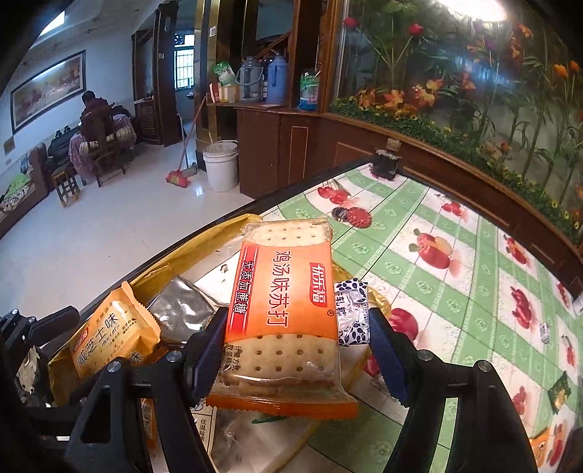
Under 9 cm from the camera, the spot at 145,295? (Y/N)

N

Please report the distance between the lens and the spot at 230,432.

10.5 cm, roughly.

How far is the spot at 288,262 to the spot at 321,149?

That's roughly 133.5 cm.

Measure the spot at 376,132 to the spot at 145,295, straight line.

That's roughly 120.0 cm.

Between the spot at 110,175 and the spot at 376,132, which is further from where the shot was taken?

That's the spot at 110,175.

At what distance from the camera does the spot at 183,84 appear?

The spot at 183,84 sits about 370.3 cm away.

